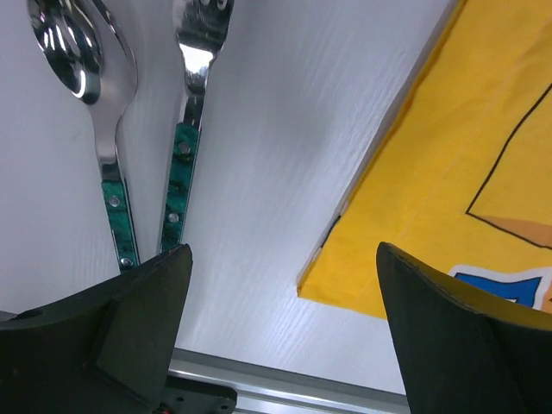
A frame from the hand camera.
If you measured from the camera, would the surface at (505, 253) or the surface at (517, 79) be closer?
=> the surface at (517, 79)
Tell me the distance between the camera and the surface at (297, 100).
=> 17.3cm
what depth is the surface at (339, 313) at
=> 25.5cm
What's the straight distance from the surface at (517, 79) over to the surface at (505, 253)?
=> 11.5cm
camera distance: the surface at (317, 355) less than the surface at (398, 279)?
=> no
Give the 3D distance separating the surface at (297, 100) and the surface at (339, 313).
=> 16.3cm
Is the surface at (517, 277) more than 50cm from where the picture was taken?
=> no
